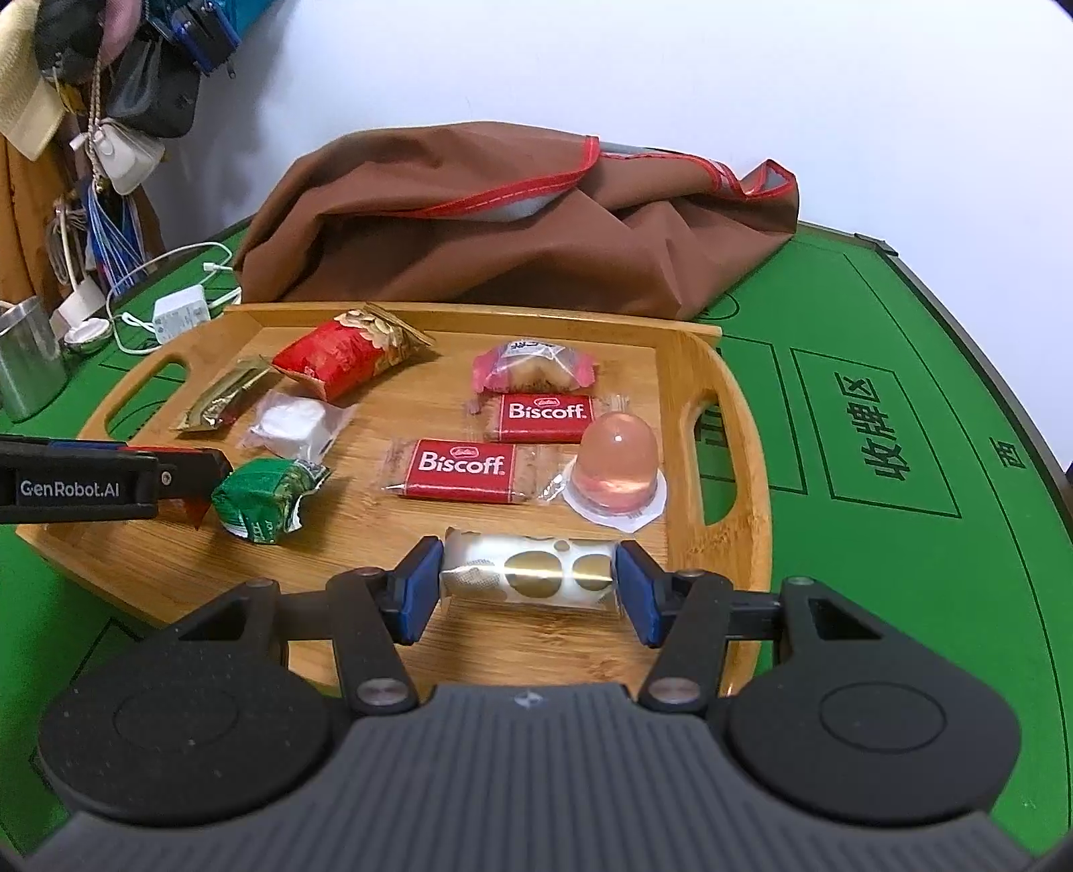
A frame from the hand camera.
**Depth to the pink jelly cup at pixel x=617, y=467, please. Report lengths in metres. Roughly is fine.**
Its depth is about 0.20 metres.

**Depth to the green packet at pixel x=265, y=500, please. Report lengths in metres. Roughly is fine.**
Its depth is about 0.18 metres.

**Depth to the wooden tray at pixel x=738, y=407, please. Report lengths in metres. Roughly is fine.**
Its depth is about 0.21 metres.

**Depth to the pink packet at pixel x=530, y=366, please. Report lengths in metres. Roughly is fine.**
Its depth is about 0.26 metres.

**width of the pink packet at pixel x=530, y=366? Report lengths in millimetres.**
That'd be about 28 millimetres.

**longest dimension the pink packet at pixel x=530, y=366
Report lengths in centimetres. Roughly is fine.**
I'd guess 7 centimetres.

